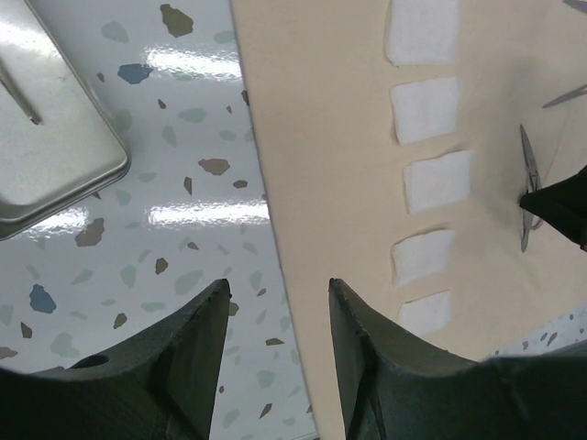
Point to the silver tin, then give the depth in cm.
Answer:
(46,137), 19.9 cm

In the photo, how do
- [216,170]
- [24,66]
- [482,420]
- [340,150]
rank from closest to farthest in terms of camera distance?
[482,420]
[24,66]
[216,170]
[340,150]

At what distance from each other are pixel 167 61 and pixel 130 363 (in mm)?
196

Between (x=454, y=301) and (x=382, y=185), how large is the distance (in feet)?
0.597

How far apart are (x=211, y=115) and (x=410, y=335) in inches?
7.63

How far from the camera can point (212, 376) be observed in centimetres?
11.2

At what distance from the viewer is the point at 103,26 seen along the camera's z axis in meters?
0.194

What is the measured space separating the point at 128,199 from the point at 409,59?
0.230m

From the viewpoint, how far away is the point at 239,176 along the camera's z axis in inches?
9.97

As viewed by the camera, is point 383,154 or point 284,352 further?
point 284,352

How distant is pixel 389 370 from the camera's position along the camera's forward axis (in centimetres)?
6.0

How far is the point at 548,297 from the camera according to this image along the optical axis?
484 millimetres

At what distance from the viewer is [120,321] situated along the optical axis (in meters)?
0.251

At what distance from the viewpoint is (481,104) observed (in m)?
0.322

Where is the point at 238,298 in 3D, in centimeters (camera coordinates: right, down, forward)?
(-4.9, 6.0, 28.5)

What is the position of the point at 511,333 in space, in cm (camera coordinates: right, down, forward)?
(28.4, 14.8, 47.4)

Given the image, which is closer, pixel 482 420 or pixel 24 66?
pixel 482 420

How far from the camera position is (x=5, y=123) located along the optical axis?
0.190 metres
